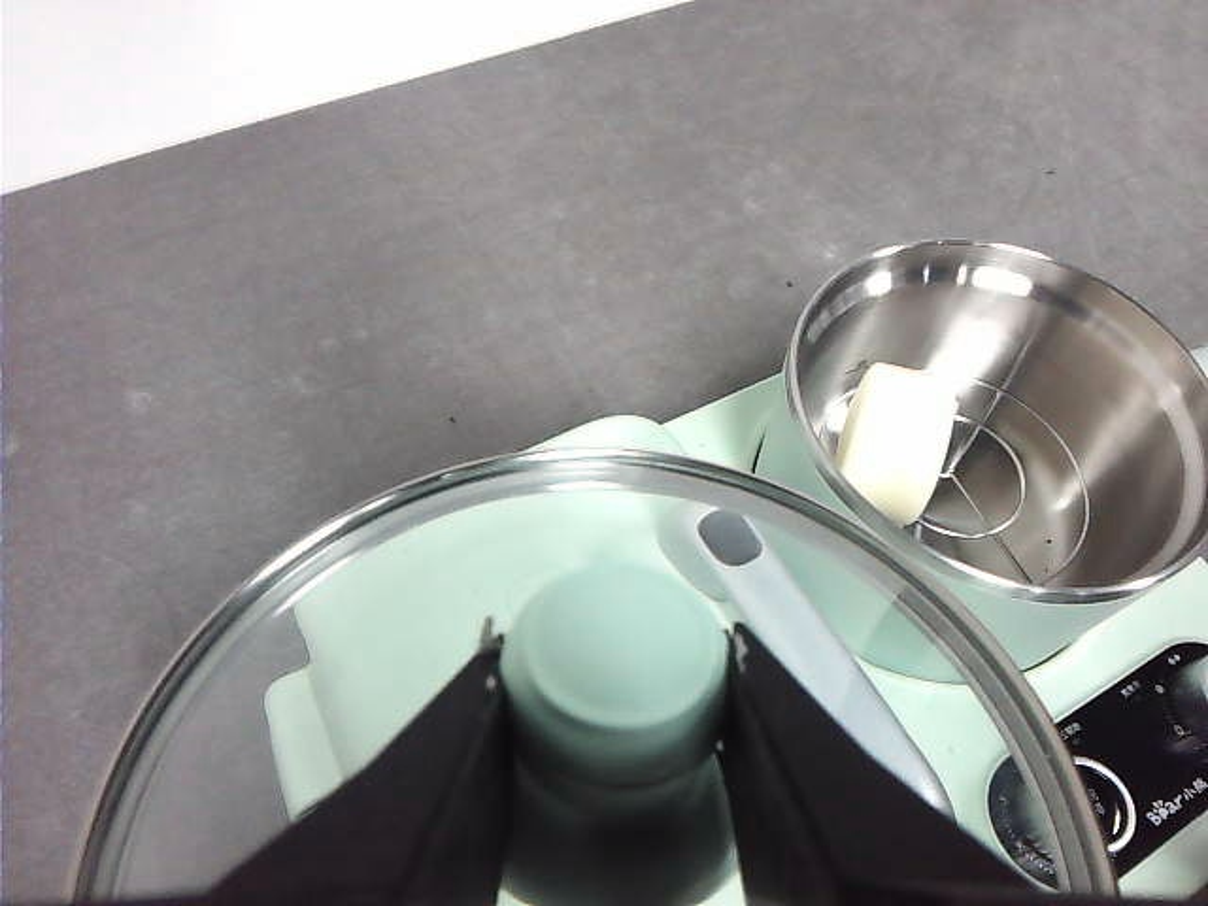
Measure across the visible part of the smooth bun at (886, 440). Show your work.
True span ≈ 3.9 cm
Edge pixels: (842, 428), (944, 456)
Span in pixels = √((944 - 842)² + (456 - 428)²) = 106 px
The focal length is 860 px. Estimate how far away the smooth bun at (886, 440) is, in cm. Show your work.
Distance from the camera = focal length × true span / span in pixels = 860 × 3.9 / 106 = 31.6 cm
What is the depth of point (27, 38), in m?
0.48
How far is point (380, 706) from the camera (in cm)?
25.0
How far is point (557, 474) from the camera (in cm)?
17.8
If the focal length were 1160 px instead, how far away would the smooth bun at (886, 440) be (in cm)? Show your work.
Distance from the camera = focal length × true span / span in pixels = 1160 × 3.9 / 106 = 42.7 cm
